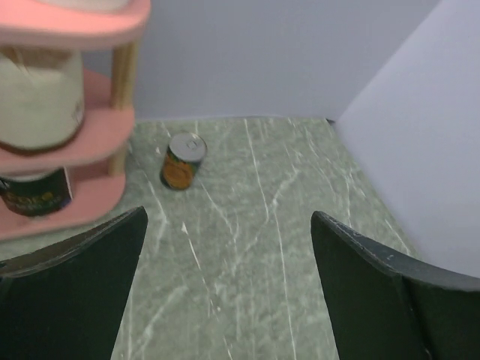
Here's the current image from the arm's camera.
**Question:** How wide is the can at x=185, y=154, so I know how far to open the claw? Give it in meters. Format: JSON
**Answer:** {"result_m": 0.066}

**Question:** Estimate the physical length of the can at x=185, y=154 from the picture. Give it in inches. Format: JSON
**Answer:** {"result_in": 4.7}

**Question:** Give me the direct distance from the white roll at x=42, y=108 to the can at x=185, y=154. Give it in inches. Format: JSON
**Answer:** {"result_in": 10.6}

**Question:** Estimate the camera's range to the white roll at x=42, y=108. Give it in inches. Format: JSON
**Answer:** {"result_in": 11.6}

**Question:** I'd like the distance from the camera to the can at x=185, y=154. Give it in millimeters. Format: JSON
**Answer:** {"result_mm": 542}

